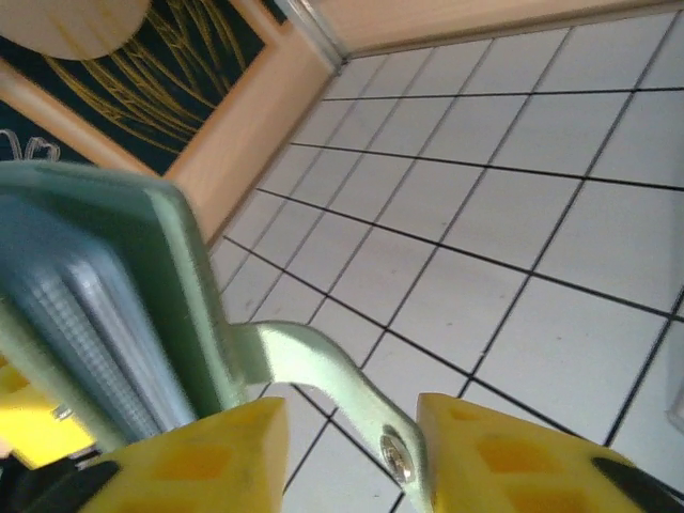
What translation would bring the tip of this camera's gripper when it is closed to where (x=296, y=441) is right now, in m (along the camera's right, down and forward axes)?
(-0.045, 0.140, 0.312)

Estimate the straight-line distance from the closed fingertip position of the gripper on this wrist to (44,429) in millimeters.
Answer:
108

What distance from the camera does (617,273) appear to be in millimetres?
311

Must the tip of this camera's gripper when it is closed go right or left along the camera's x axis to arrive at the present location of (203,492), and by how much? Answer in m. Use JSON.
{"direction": "left", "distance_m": 0.021}

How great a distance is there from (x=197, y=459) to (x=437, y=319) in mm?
332

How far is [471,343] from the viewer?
35.1 cm

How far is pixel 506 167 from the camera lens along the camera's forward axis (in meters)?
0.426

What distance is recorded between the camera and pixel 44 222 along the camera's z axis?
8.5 centimetres

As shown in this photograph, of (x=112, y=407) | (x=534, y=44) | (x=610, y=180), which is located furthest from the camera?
(x=534, y=44)

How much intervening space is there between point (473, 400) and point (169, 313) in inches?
11.59

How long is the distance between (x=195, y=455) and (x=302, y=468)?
0.352 metres

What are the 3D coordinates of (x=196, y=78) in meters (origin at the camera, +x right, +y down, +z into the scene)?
(-0.246, -0.308, 0.709)

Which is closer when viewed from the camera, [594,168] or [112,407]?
[112,407]

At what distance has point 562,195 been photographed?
0.371m

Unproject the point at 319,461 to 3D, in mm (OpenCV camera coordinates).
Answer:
(-20, 181, 380)

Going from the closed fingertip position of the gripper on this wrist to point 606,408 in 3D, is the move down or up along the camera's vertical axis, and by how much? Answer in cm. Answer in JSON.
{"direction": "down", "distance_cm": 6.2}

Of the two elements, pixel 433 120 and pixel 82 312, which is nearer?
pixel 82 312

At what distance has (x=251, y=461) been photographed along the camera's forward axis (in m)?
0.069

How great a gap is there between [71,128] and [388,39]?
20.74 inches

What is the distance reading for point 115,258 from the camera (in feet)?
0.251

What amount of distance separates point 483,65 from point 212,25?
0.457 meters

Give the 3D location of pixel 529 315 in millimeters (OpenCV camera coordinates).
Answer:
(149, 44, 334)

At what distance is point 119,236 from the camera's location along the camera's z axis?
0.082 metres

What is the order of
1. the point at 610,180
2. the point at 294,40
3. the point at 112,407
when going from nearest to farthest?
1. the point at 112,407
2. the point at 610,180
3. the point at 294,40

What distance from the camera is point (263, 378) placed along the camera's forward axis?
0.359ft

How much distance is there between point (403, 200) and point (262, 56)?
0.462m

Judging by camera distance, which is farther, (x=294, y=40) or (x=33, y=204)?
(x=294, y=40)
